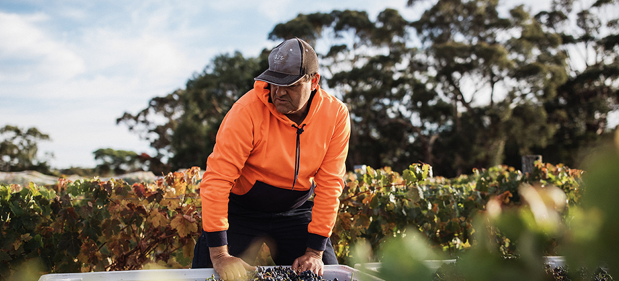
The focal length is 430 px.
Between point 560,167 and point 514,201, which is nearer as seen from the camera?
point 514,201

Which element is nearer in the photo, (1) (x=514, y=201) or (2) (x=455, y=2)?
(1) (x=514, y=201)

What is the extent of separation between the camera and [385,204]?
3.39m

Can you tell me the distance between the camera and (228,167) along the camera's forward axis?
6.49 ft

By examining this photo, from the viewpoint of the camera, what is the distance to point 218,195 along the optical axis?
6.35ft

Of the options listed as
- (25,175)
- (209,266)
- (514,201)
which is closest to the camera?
(209,266)

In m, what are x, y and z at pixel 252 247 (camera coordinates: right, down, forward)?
(-0.29, 0.55, 2.22)

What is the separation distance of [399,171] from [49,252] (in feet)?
67.0

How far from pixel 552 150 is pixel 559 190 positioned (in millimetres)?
24595

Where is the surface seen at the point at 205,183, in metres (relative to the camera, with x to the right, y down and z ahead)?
(-0.47, 0.19, 1.97)

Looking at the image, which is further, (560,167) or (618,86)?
(618,86)

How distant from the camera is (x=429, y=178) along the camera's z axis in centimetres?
426

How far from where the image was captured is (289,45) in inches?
80.3

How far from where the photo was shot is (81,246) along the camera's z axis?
114 inches

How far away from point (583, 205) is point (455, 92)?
78.2 ft

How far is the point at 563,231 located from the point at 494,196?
12.4 ft

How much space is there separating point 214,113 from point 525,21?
1921cm

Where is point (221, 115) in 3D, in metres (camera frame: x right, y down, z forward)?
(-5.43, -1.53, 26.59)

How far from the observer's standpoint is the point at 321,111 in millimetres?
2184

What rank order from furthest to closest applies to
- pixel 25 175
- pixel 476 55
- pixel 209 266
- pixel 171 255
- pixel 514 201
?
pixel 476 55 > pixel 25 175 > pixel 514 201 > pixel 171 255 > pixel 209 266

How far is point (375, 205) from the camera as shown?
3235mm

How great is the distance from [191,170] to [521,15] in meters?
25.2

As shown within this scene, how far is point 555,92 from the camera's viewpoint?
21.8 metres
